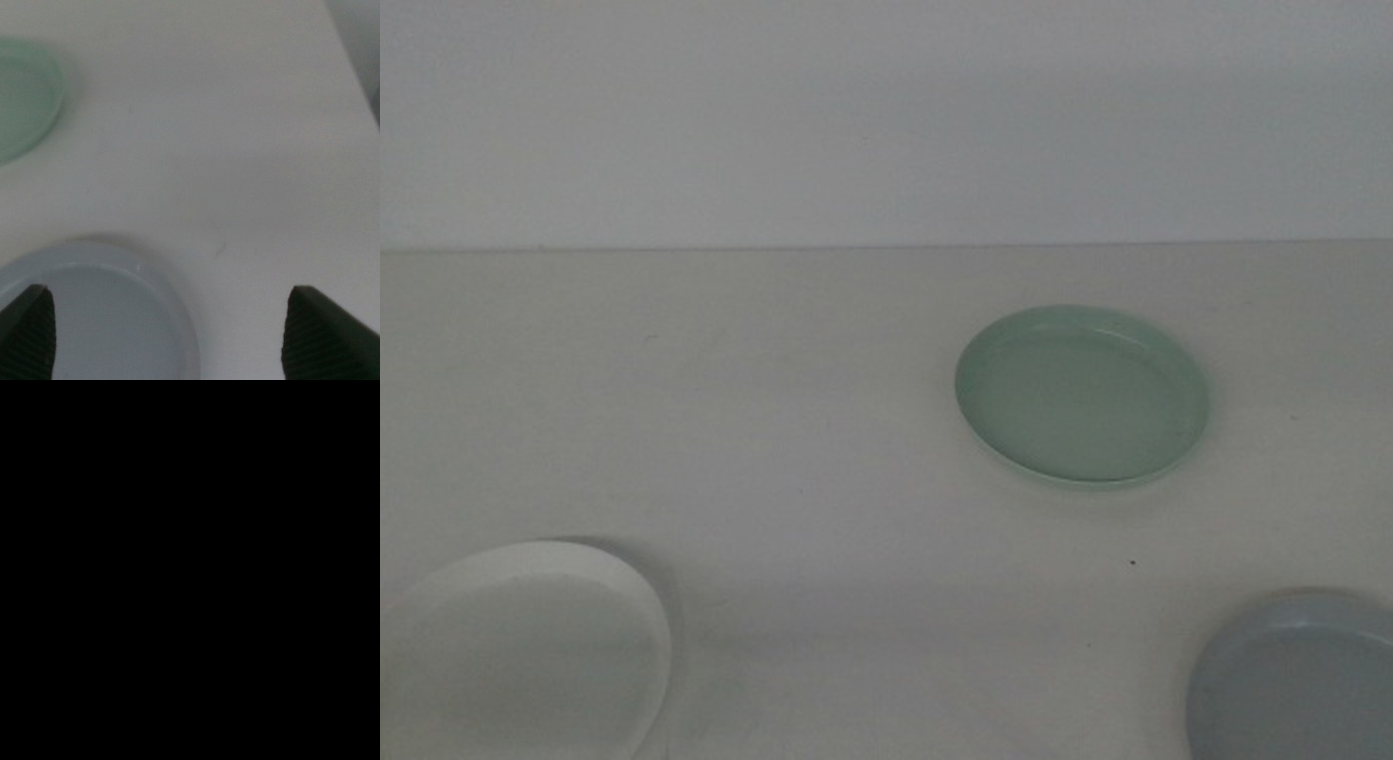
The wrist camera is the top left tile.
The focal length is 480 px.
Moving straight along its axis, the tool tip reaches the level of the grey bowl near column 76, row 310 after 21 centimeters.
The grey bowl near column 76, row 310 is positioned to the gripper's left.
